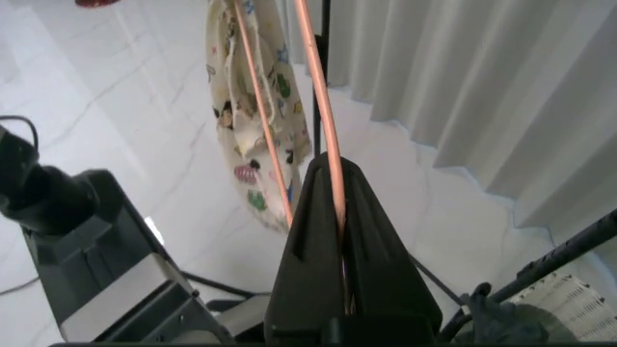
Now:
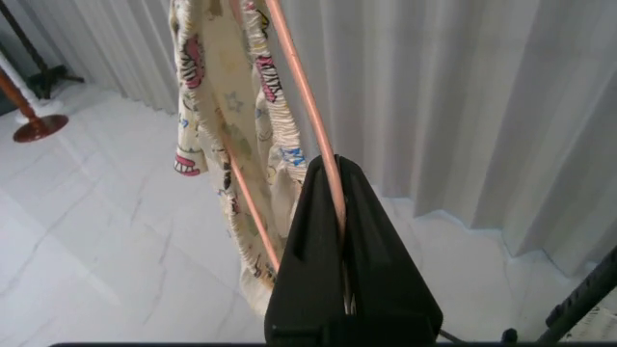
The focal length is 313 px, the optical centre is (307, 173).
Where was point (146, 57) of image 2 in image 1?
out of view
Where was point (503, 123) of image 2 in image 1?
[557, 91]
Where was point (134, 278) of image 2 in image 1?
[165, 154]
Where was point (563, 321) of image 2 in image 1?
[532, 272]
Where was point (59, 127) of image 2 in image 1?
[116, 0]
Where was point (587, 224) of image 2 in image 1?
[601, 212]
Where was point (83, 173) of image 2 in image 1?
[133, 50]
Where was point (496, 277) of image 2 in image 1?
[492, 239]
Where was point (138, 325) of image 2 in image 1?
[163, 193]
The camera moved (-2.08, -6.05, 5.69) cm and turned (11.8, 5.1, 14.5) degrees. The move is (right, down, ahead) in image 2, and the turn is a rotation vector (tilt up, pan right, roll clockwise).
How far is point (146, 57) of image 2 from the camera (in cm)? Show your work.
Same point in image 1: out of view, so can't triangulate
Estimated depth ≈ 211.5 cm
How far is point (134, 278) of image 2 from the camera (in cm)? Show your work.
Same point in image 1: (165, 154)
Lens distortion: small
Corrected for the turn = (165, 154) rotated by (-11.8, -5.1, -14.5) degrees = (135, 261)
Shift in y = 261 − 278 = -17 px
Pixels from centre = 261 − 173 = 88 px
Depth = (focal length × move down − pixels from centre × move ahead) ÷ shift = (313 × (-6.05) − 88 × 5.69) ÷ (-17) = (-1893.65 − 500.72) ÷ (-17) = -2394.37 ÷ (-17) = 140.8 cm
